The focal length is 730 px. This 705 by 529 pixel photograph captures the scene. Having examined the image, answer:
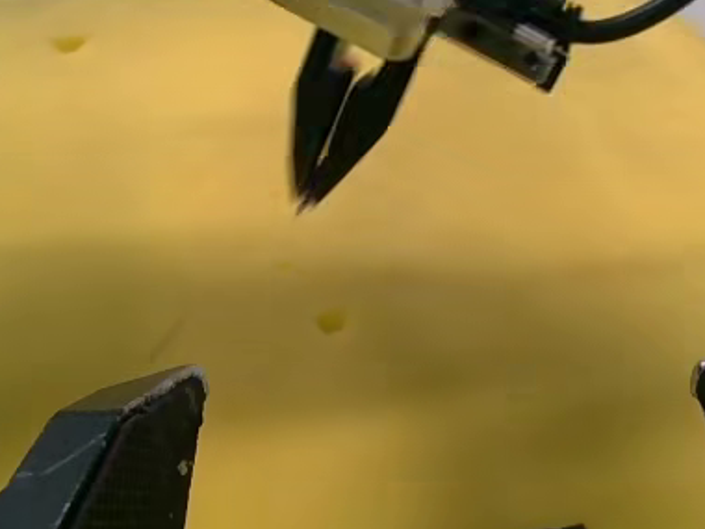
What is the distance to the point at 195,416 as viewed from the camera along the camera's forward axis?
0.098 m

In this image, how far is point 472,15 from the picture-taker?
19.3 centimetres

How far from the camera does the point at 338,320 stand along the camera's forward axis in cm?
28.1

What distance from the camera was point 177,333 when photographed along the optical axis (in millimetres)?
268

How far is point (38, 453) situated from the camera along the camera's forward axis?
2.72 inches
